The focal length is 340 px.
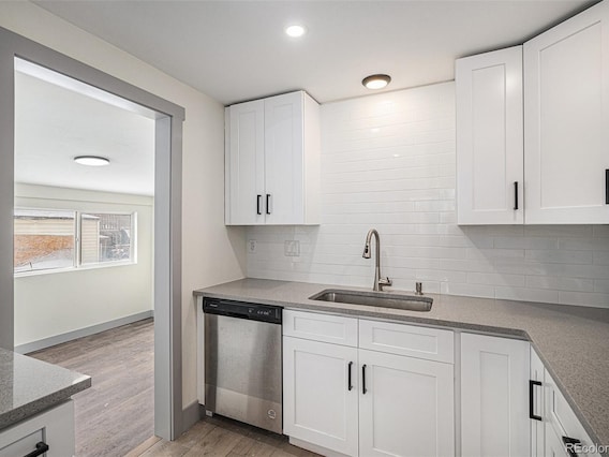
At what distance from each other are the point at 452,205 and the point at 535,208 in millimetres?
585

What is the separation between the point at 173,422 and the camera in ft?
7.17

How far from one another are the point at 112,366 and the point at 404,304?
3.15m

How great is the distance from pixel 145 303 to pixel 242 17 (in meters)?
5.45

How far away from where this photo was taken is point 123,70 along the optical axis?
1880 millimetres

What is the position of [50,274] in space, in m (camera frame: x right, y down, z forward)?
(-3.52, 0.63, 4.56)

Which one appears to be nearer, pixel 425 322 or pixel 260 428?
pixel 425 322

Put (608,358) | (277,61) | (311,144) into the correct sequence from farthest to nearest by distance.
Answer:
(311,144), (277,61), (608,358)

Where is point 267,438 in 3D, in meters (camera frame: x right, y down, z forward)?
(-0.25, 1.39, 2.24)

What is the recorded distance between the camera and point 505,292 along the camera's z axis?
2202 millimetres

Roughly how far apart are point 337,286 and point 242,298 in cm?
78

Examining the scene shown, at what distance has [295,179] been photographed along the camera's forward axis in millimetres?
2485

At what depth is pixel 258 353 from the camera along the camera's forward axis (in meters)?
2.22

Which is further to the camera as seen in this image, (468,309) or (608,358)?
(468,309)

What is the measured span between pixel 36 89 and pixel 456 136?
249 centimetres

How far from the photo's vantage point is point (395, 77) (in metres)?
2.27

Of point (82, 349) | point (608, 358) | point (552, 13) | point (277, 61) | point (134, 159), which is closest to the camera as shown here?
point (608, 358)

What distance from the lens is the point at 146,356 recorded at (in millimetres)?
3839

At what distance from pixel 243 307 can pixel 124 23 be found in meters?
1.71

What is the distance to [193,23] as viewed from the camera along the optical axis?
5.33 feet

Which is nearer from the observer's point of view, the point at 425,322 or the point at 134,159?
the point at 425,322

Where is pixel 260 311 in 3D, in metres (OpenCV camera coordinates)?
(-0.29, 0.54, 2.19)

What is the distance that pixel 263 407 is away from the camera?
2.21 metres
